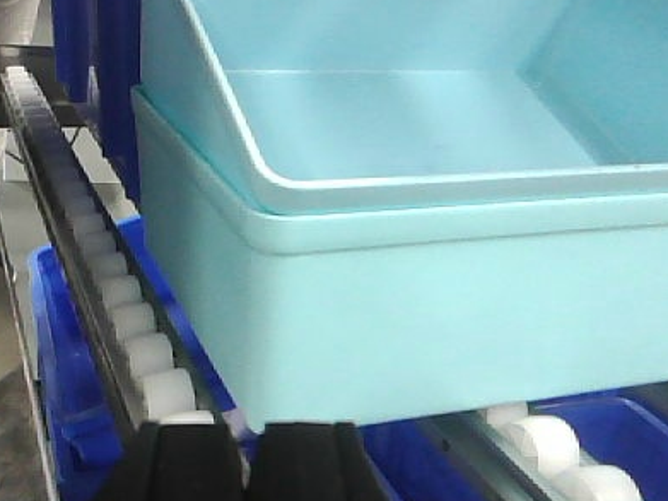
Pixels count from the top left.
How far is the inner bin at pixel <422, 50> from where the picture was taken? Answer in a sentence.
The depth is 0.569 meters.
How far is the point at <243, 477> from where the picture was taken? Answer in a sentence.
The depth is 0.102 meters.
How far is the point at <111, 238> from where the picture was taken? Answer in a sentence.
The depth is 0.519 meters.
How far is the point at <646, 267> from where the picture was taken? Answer in a sentence.
The depth is 0.392 meters.
